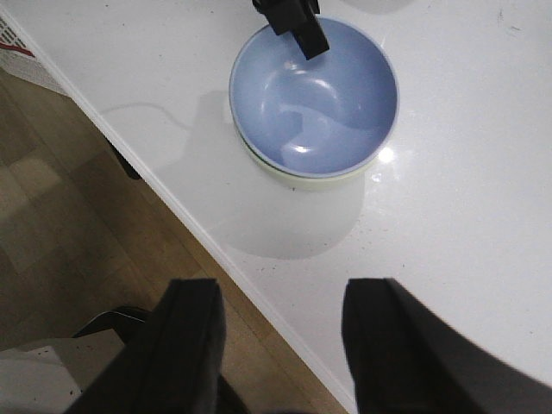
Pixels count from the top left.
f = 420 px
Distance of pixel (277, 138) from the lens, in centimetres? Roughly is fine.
It's about 38 cm away.
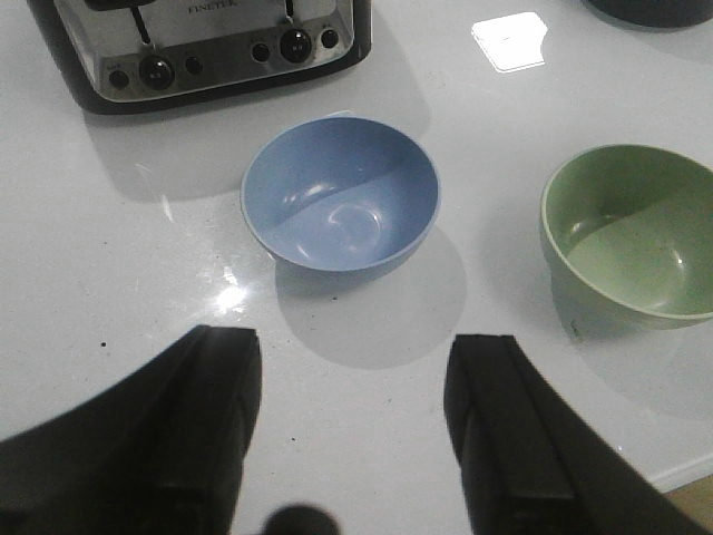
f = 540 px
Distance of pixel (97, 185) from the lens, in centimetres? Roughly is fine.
It's about 44 cm away.
